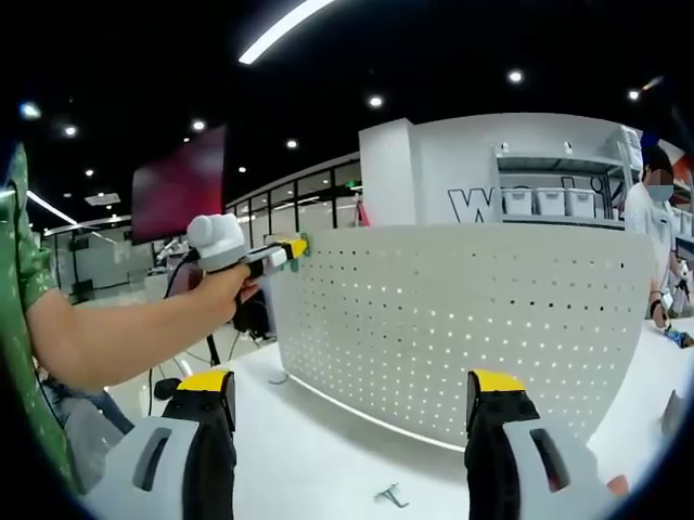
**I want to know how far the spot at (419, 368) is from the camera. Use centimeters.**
31cm

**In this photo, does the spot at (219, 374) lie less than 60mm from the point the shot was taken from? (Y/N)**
N

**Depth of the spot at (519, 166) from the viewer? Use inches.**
64in

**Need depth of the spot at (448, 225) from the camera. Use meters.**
0.26m

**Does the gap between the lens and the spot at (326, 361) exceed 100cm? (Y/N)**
N

